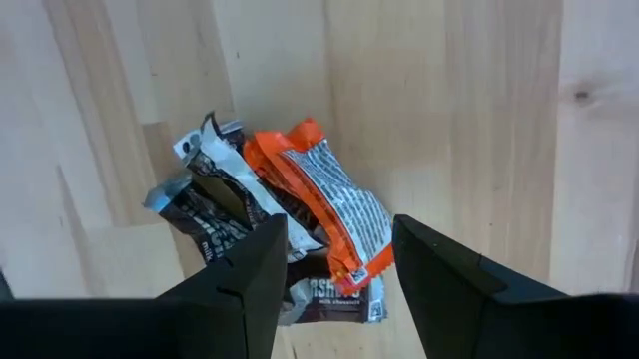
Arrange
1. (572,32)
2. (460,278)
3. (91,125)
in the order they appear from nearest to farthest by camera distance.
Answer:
(460,278) → (572,32) → (91,125)

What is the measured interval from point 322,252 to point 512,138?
0.304 feet

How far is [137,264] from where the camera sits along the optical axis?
6.39 inches

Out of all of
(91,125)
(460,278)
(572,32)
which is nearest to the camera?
(460,278)

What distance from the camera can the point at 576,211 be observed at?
5.61 inches

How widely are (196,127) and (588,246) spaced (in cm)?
18.4

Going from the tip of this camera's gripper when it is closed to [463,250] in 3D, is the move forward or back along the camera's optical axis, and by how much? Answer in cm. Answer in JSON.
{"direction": "back", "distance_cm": 3.1}

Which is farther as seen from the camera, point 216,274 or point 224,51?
point 224,51

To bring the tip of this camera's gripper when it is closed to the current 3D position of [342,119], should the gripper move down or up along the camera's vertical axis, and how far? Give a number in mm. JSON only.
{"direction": "up", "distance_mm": 43}

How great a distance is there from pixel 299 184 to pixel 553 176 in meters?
0.110

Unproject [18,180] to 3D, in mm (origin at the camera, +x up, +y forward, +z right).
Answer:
(-2, 153, -142)

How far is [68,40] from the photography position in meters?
0.134

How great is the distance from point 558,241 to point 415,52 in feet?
0.354

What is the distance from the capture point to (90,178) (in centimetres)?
15.1

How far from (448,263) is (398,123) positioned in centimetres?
7.7

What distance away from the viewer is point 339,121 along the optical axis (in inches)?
5.40

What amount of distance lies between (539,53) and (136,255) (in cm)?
20.0

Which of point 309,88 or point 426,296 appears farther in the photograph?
point 309,88

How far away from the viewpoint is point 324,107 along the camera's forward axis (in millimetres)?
136

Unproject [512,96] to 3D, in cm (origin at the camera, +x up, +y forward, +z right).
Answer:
(3.3, 13.1, 7.9)

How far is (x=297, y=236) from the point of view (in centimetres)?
13.2

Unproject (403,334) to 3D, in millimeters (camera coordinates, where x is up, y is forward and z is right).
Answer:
(-80, 165, 44)

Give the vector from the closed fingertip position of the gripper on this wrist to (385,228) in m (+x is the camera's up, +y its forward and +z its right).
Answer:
(-0.003, 0.029, 0.019)

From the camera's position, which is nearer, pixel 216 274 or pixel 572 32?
pixel 216 274

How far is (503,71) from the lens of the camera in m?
0.128

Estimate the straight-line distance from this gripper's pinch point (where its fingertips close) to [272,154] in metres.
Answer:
0.041

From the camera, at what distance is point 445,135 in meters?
0.136
